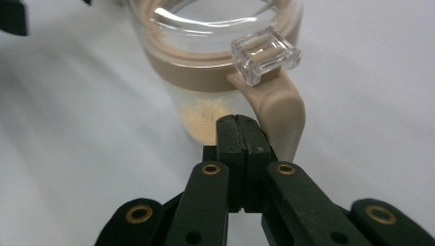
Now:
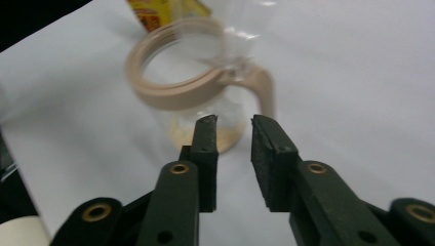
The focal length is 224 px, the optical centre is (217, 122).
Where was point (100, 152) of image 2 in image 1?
[64, 132]
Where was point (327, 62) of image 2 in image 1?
[335, 31]
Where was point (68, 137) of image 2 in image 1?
[25, 114]
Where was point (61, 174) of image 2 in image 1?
[15, 158]
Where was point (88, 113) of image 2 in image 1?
[51, 85]
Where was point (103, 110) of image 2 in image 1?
[69, 82]
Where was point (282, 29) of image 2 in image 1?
out of view
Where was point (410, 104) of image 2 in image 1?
[431, 82]
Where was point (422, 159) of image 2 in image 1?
out of view
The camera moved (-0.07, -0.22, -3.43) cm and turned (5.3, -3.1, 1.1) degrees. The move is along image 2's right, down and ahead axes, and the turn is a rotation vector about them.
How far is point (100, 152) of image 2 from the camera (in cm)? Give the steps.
In image 1: (64, 132)
Lens distortion: small
Without the rotation = (64, 132) rotated by (-5.3, 3.1, -1.1) degrees = (80, 155)
Disparity in x = 80 - 100 = -20 px
Pixels from centre = 80 - 217 = -137 px
Depth = (focal length · move right - pixels from centre · move ahead) / disparity = (224 · (-0.07) - (-137) · (-3.43)) / (-20) = (-15.68 - 469.91) / (-20) = -485.59 / (-20) = 24.3 cm
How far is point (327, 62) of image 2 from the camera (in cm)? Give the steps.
In image 1: (335, 31)
Lens distortion: small
Without the rotation = (335, 31) rotated by (-5.3, 3.1, -1.1) degrees = (345, 50)
Disparity in x = 345 - 327 = 18 px
Pixels from centre = 345 - 217 = 128 px
Depth = (focal length · move right - pixels from centre · move ahead) / disparity = (224 · (-0.07) - 128 · (-3.43)) / 18 = (-15.68 - (-439.04)) / 18 = 423.36 / 18 = 23.5 cm
